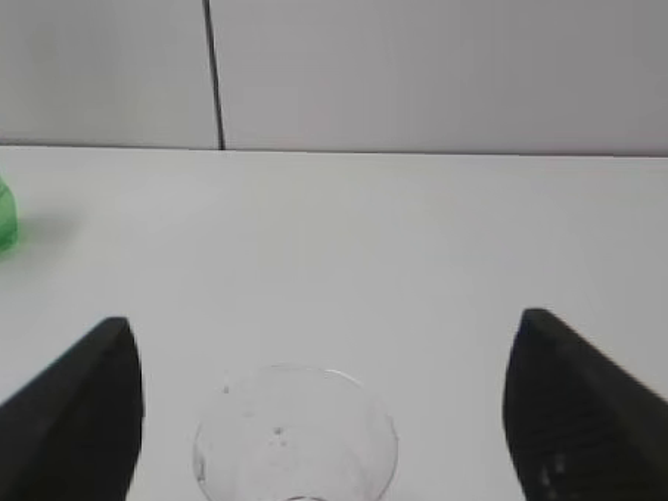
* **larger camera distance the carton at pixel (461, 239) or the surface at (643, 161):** not in this picture
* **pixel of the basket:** not in the image
